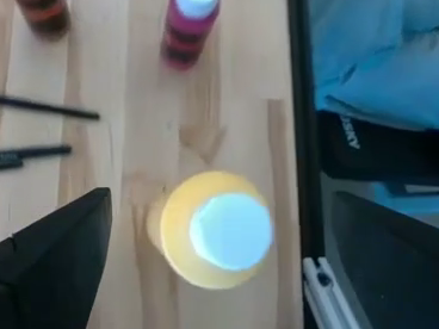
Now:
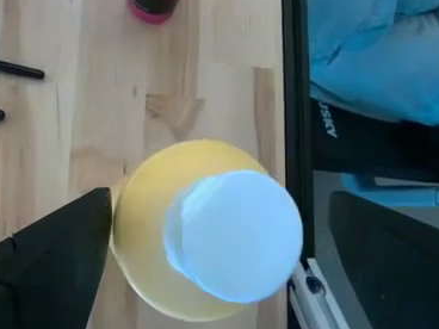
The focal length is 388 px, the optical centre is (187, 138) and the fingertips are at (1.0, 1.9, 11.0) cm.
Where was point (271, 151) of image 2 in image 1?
[284, 170]
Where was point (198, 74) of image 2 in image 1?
[221, 108]
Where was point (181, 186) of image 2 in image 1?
[197, 205]
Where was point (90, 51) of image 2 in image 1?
[133, 96]
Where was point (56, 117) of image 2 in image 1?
[110, 149]
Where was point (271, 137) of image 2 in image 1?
[283, 158]
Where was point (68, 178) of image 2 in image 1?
[120, 196]
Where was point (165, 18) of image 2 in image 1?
[191, 65]
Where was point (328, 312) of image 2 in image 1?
[336, 304]
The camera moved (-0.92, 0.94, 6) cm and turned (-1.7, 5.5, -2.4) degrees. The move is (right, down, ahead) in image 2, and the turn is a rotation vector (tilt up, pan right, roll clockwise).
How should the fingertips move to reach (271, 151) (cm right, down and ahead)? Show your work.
In image 1: (284, 170)
Lens distortion: small
Corrected for the turn = (284, 170) rotated by (1.7, -5.5, 2.4) degrees = (244, 161)
Shift in x = 244 - 271 = -27 px
Pixels from centre = 244 - 187 = 57 px
Depth = (focal length × move right - pixels from centre × move ahead) / shift = (388 × (-0.92) - 57 × 6) / (-27) = (-356.96 - 342) / (-27) = -698.96 / (-27) = 25.9 cm
Right of the camera = (x - centre x) × depth / focal length = (271 - 187) × 25.9 / 388 = 5.6 cm
Down from the camera = (y - centre y) × depth / focal length = (151 - 138) × 25.9 / 388 = 0.9 cm
From the fingertips = (right, down, depth) - fingertips = (5.6, 0.9, 25.9) - (1.0, 1.9, 11.0) = (4.6, -1.0, 14.9) cm
Would the fingertips close on that exact spot? no
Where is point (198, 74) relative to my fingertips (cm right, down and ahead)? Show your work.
In image 1: (221, 108)
Lens distortion: small
Corrected for the turn = (221, 108) rotated by (1.7, -5.5, 2.4) degrees = (185, 97)
Shift in y = 97 - 74 = 23 px
Pixels from centre = 97 - 138 = -41 px
Depth = (focal length × move down - pixels from centre × move ahead) / shift = (388 × 0.94 - (-41) × 6) / 23 = (364.72 - (-246)) / 23 = 610.72 / 23 = 26.6 cm
Right of the camera = (x - centre x) × depth / focal length = (198 - 187) × 26.6 / 388 = 0.8 cm
Down from the camera = (y - centre y) × depth / focal length = (74 - 138) × 26.6 / 388 = -4.4 cm
From the fingertips = (right, down, depth) - fingertips = (0.8, -4.4, 26.6) - (1.0, 1.9, 11.0) = (-0.2, -6.3, 15.6) cm
Would the fingertips close on that exact spot? no
